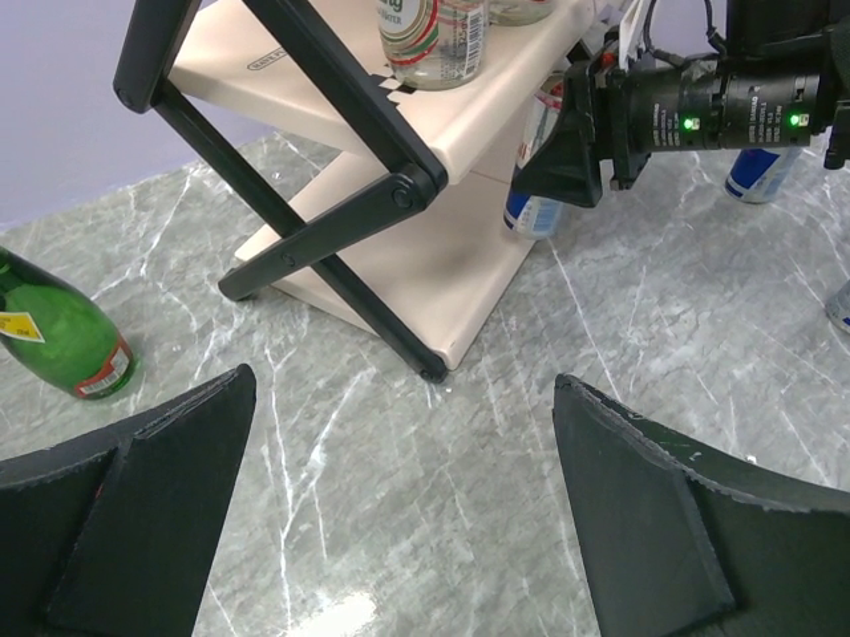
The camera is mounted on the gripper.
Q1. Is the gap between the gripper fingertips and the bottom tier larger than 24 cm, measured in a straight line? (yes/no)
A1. Yes

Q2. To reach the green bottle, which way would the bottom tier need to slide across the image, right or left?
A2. Left

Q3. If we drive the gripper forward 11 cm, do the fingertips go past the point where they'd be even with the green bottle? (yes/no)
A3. No

